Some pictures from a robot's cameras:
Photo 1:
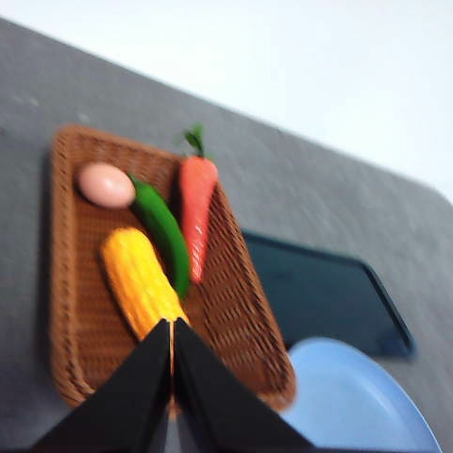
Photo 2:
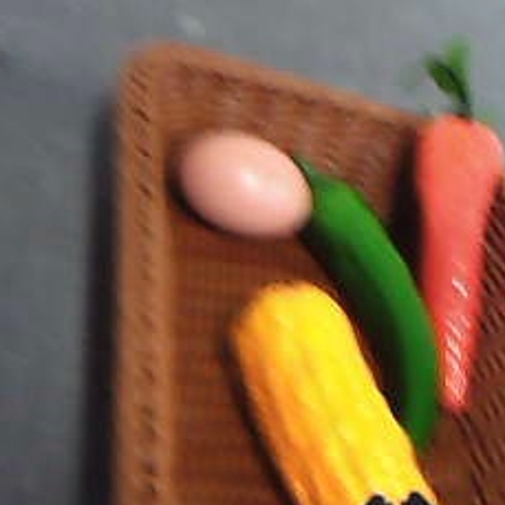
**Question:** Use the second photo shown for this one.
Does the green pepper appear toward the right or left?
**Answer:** Right

